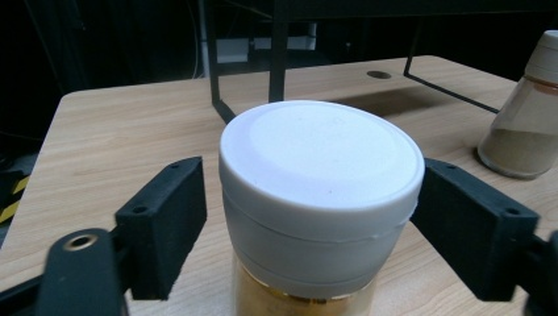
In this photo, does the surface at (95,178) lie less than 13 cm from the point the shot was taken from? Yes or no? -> No.
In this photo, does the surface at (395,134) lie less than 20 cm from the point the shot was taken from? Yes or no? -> Yes.
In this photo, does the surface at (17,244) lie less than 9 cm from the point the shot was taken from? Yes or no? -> No.
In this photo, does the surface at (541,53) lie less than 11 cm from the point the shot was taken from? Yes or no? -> No.
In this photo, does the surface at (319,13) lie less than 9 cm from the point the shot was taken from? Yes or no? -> No.
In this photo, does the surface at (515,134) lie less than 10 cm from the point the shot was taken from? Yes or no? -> No.
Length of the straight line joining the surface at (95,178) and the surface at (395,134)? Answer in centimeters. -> 23.3
